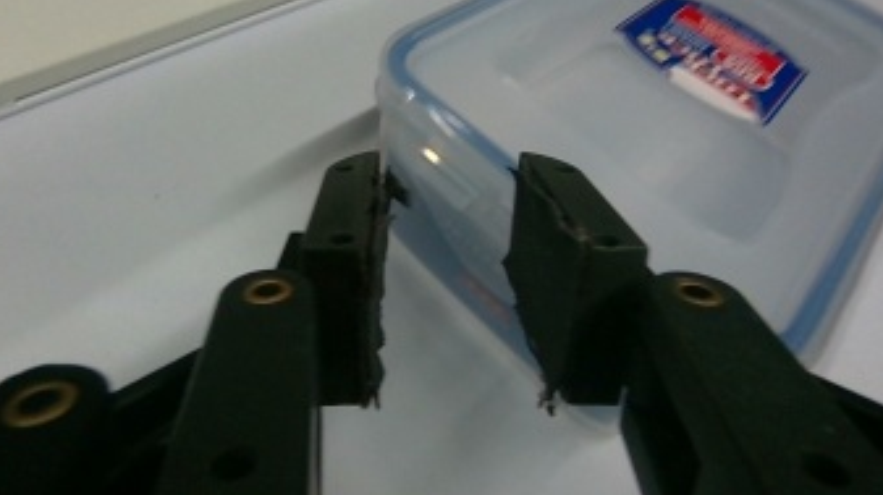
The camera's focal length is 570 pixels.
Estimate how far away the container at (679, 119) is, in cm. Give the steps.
True span ≈ 13.2 cm
Edges: (397, 36), (864, 256)
Apparent span = √((864 - 397)² + (256 - 36)²) = 516 px
Distance = focal length · true span / apparent span = 570 · 13.2 / 516 = 14.6 cm
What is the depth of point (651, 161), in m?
0.147
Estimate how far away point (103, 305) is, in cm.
16.7
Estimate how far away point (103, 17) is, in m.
0.226
